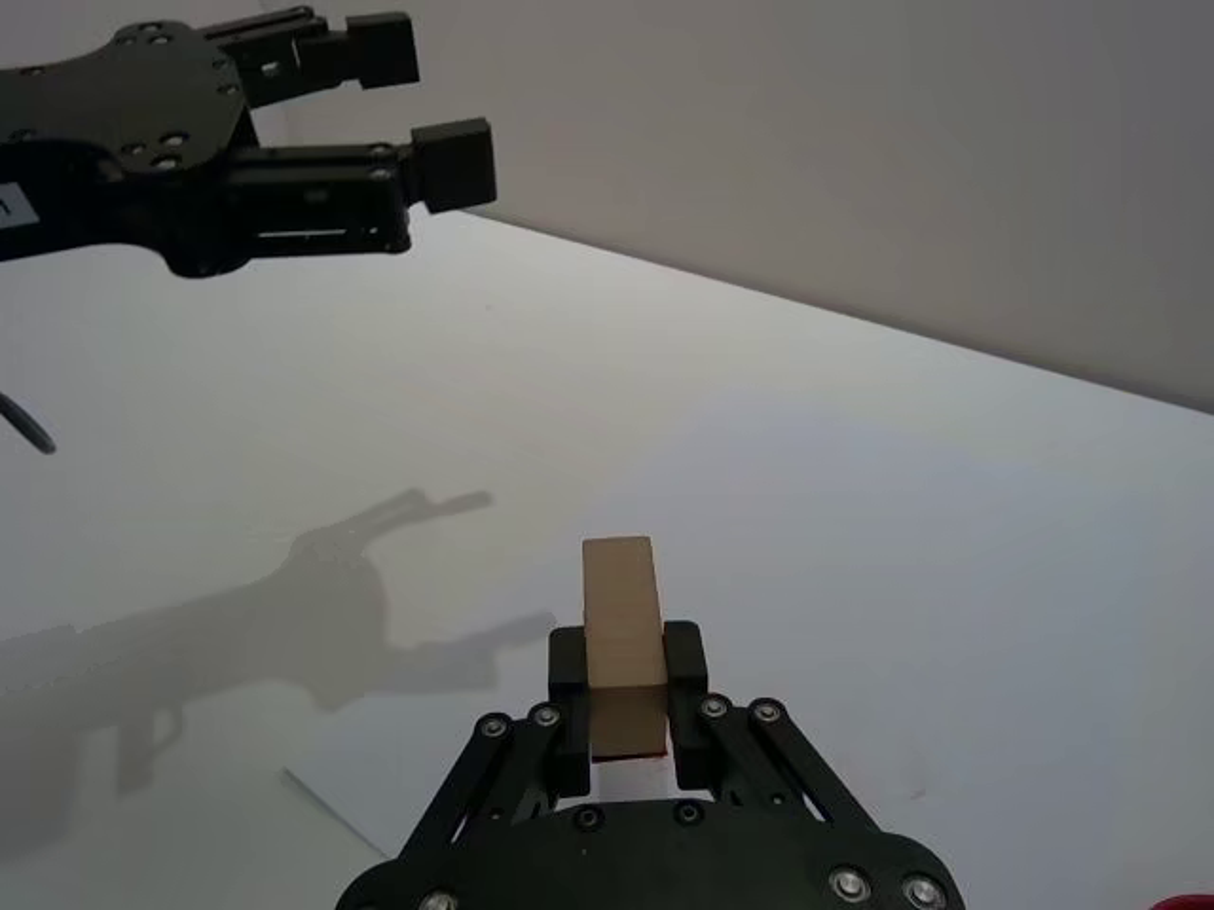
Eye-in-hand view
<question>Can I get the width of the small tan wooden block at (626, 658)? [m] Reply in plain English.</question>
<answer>The small tan wooden block at (626, 658) measures 0.017 m across.</answer>
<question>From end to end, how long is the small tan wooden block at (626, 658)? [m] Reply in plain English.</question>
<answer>The object referred to as the small tan wooden block at (626, 658) is roughly 0.050 m long.</answer>
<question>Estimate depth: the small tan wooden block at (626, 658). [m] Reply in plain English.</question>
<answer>Relative to the camera, the small tan wooden block at (626, 658) sits at a depth of 0.162 m.</answer>
